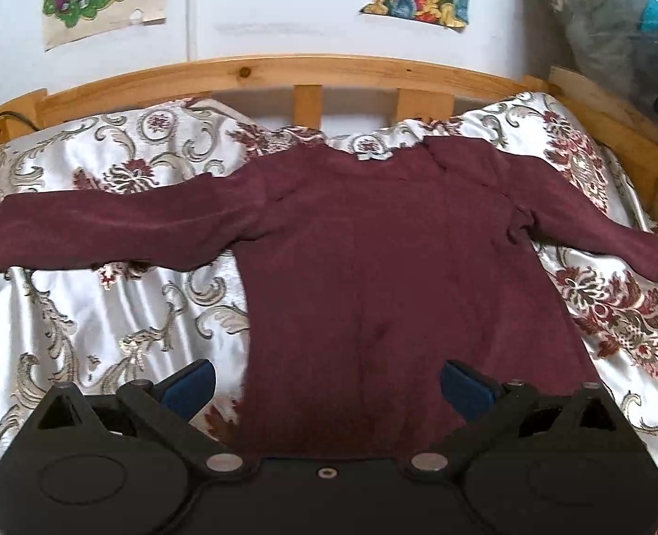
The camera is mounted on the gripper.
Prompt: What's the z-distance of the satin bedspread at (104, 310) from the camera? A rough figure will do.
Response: 296 millimetres

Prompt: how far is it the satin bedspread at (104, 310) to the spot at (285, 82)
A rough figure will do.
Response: 459 millimetres

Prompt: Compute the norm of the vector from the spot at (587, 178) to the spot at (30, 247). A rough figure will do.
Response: 747 millimetres

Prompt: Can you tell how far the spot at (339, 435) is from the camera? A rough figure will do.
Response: 248 millimetres

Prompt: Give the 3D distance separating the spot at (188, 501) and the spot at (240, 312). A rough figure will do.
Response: 310 millimetres

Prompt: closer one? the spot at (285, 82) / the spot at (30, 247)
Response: the spot at (30, 247)

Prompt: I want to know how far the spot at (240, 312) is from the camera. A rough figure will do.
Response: 349 millimetres

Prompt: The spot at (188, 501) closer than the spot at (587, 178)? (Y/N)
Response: Y

